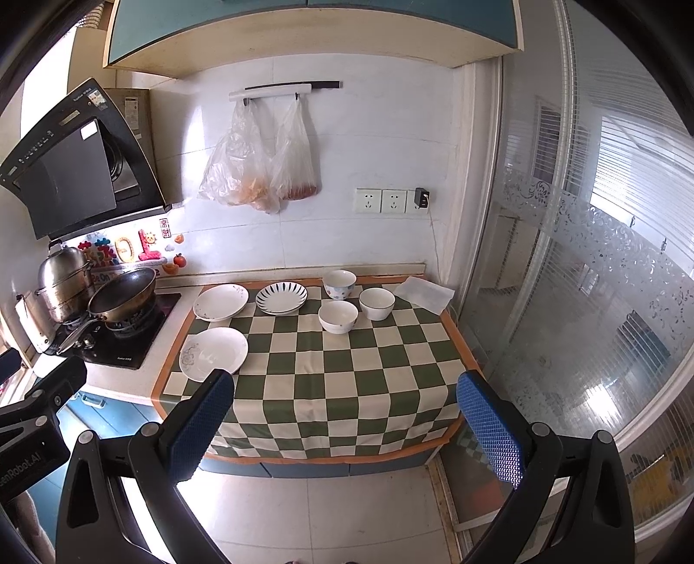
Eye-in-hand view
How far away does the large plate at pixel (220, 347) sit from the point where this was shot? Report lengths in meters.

That's 0.749 m.

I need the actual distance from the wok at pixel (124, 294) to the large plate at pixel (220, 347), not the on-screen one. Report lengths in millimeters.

546 mm

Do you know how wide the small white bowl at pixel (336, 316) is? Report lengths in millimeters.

That'd be about 121 mm.

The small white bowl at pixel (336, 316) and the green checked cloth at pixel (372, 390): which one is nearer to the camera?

I'd say the green checked cloth.

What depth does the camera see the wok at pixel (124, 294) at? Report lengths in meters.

Looks like 0.816 m.

